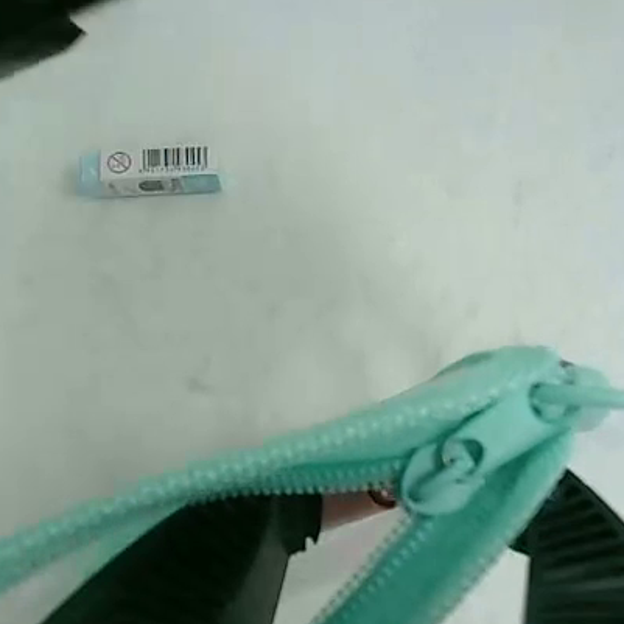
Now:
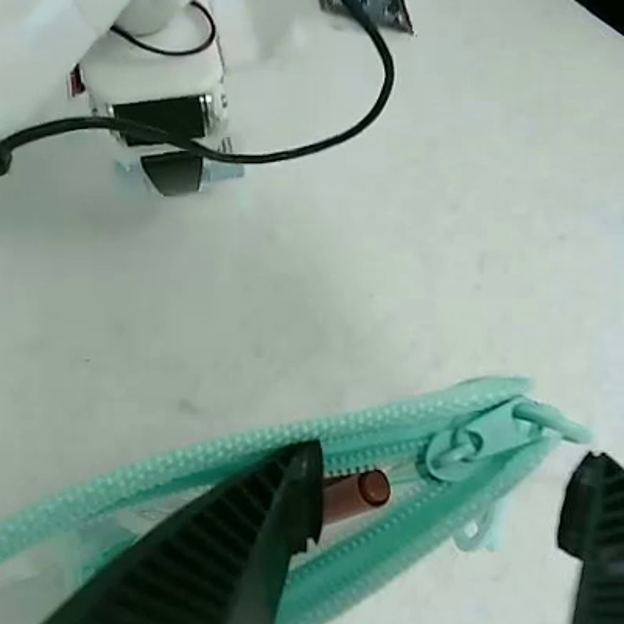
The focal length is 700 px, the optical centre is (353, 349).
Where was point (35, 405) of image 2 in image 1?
[5, 322]
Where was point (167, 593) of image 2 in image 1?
on the gripper
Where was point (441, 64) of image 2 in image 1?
out of view
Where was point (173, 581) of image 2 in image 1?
on the gripper
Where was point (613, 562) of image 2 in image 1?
on the gripper
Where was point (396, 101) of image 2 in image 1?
out of view
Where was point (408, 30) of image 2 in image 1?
out of view
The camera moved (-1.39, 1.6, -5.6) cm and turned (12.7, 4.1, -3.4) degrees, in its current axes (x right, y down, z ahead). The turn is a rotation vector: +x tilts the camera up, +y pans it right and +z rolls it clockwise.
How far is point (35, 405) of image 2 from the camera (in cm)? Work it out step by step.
Match in image 1: (5, 322)
Lens distortion: small
Corrected for the turn = (5, 322) rotated by (-12.7, -4.1, 3.4) degrees = (-68, 457)
Disparity in x = -68 − 35 = -103 px
Pixels from centre = -68 − 353 = -421 px
Depth = (focal length × move right − pixels from centre × move ahead) / disparity = (700 × (-1.39) − (-421) × (-5.6)) / (-103) = (-973 − 2357.6) / (-103) = -3330.6 / (-103) = 32.3 cm
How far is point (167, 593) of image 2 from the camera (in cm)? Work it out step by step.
Match in image 1: it moves with the camera, so can't triangulate
Depth ≈ 9.3 cm
